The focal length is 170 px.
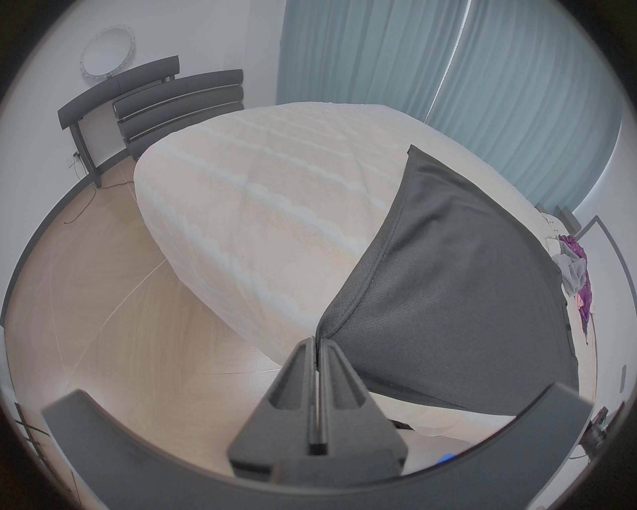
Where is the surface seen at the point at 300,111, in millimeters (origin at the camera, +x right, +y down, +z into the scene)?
(-48, -389, 382)

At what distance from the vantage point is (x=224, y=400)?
13.79 inches

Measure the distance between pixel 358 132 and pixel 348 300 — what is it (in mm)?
395

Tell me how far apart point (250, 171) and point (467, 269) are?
0.27m

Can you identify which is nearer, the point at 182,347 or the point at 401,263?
the point at 401,263

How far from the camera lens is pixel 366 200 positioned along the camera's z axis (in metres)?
0.19

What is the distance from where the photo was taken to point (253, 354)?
43.9cm

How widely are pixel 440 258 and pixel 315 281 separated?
131mm

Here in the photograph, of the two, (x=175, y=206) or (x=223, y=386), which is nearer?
(x=175, y=206)

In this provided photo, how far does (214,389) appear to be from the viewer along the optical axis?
0.36 meters

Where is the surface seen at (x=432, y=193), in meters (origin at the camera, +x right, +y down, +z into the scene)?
(0.175, -0.093, 0.223)

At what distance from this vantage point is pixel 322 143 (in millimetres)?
263

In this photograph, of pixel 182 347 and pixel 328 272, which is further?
pixel 182 347

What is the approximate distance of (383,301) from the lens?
11.8 cm

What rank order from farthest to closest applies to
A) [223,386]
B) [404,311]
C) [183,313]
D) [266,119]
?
[183,313] > [223,386] > [266,119] > [404,311]

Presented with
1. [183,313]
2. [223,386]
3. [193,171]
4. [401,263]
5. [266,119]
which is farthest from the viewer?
[183,313]

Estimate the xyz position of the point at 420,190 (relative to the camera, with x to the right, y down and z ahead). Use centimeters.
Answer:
(15.0, -9.5, 22.0)

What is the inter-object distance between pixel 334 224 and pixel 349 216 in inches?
0.82

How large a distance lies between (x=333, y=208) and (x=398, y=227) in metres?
0.07

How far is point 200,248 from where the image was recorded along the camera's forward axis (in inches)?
5.85

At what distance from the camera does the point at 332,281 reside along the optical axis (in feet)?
0.43

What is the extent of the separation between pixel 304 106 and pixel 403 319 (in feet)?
1.98

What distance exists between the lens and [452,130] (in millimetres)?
971
